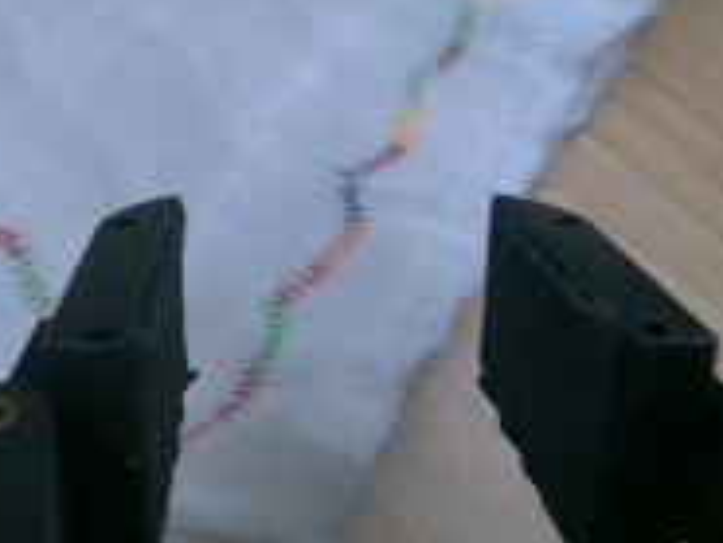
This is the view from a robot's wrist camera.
- estimated 3D distance, the spot at column 13, row 193 to the spot at column 134, row 431: 4 inches
- the spot at column 134, row 431 z-depth: 3 inches
- closer one (the spot at column 13, row 193, the spot at column 537, row 126): the spot at column 13, row 193
- farther of the spot at column 326, row 17 and the spot at column 510, row 459: the spot at column 326, row 17
- the spot at column 44, row 150 z-depth: 7 inches
- the spot at column 568, row 412 range from camera: 3 inches
